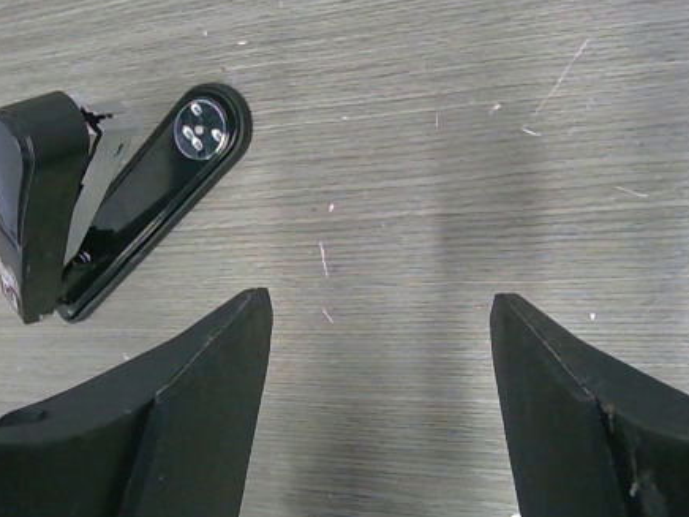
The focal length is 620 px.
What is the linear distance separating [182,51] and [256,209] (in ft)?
0.290

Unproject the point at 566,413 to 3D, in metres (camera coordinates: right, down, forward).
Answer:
(0.032, 0.022, 0.088)

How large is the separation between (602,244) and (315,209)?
0.424 ft

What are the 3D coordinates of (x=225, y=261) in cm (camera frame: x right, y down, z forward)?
(-5.9, 0.1, 31.5)

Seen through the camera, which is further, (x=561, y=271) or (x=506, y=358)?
(x=561, y=271)

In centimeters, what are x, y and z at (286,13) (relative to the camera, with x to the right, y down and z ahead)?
(-2.7, -11.5, 28.8)

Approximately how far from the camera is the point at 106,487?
0.068 metres

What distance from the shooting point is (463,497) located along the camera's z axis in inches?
11.11

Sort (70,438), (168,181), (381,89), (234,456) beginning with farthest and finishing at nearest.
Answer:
1. (168,181)
2. (381,89)
3. (234,456)
4. (70,438)

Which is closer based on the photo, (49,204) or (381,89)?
(49,204)

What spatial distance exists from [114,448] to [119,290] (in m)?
0.288

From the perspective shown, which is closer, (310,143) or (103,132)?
(103,132)

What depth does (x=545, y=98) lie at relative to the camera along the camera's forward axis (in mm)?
249

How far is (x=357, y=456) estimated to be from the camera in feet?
0.983

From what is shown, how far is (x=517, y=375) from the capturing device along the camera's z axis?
12.1 centimetres

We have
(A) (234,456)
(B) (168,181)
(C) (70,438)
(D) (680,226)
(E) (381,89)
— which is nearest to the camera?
(C) (70,438)

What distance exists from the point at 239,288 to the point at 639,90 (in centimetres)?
20.3

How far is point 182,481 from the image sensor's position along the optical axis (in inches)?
3.63

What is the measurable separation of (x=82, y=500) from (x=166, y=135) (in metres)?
0.266

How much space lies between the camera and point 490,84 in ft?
0.842

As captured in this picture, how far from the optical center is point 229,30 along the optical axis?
11.81 inches

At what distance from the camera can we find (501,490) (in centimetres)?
27.5

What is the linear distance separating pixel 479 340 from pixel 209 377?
18.6 cm
